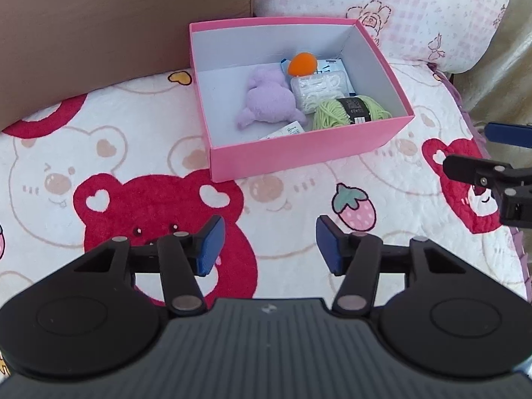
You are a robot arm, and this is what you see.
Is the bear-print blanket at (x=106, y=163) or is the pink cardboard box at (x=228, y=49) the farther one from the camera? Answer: pink cardboard box
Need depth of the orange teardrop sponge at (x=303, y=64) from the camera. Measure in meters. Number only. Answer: 0.429
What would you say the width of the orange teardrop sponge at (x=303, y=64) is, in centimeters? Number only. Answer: 4.5
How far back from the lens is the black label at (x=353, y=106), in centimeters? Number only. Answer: 38.7
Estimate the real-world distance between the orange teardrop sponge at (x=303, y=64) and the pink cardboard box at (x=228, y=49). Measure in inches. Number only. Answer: 4.8
